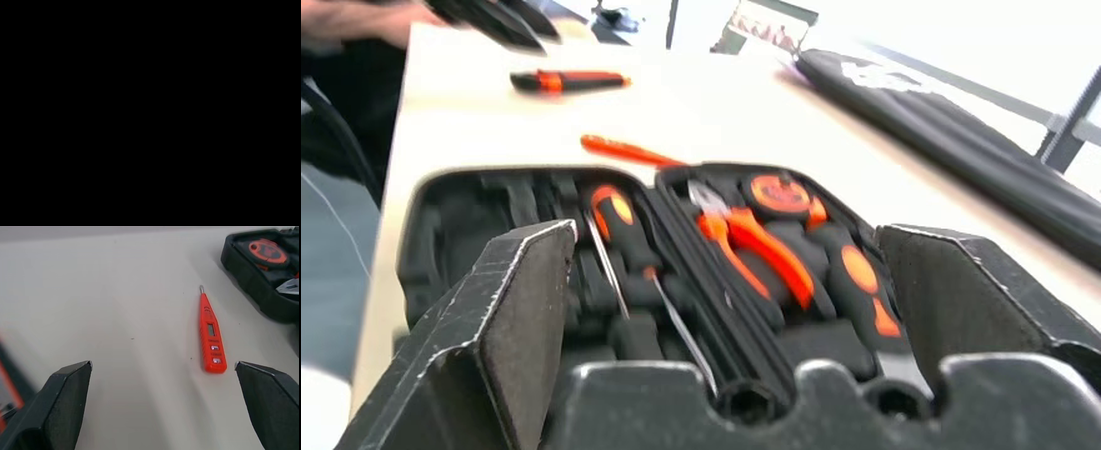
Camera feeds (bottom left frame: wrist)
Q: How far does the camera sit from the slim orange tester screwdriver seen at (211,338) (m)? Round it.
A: 0.18
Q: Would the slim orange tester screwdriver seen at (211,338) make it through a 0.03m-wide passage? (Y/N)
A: Y.
